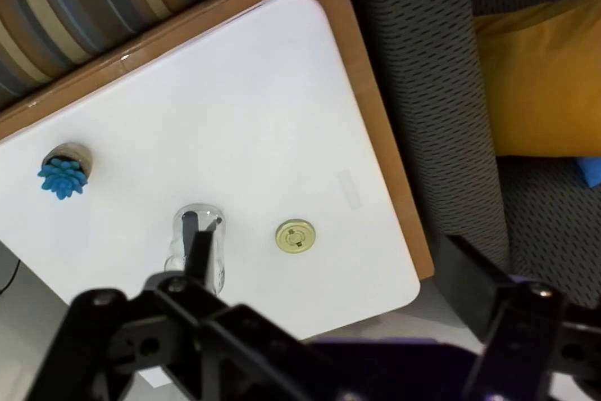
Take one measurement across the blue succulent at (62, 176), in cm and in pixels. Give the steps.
Physical span ≈ 5.1 cm
Edges: (42, 183), (82, 171)
Span in the image = √((82 - 42)² + (183 - 171)²) = 42 px
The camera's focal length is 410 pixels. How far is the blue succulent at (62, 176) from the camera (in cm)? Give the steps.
Distance from the camera = focal length × physical span / span in the image = 410 × 5.1 / 42 = 49.8 cm
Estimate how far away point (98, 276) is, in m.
0.73
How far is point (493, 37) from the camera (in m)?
0.66
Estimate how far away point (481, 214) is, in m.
0.75
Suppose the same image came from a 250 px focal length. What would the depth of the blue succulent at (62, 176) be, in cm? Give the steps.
Distance from the camera = focal length × physical span / span in the image = 250 × 5.1 / 42 = 30.4 cm
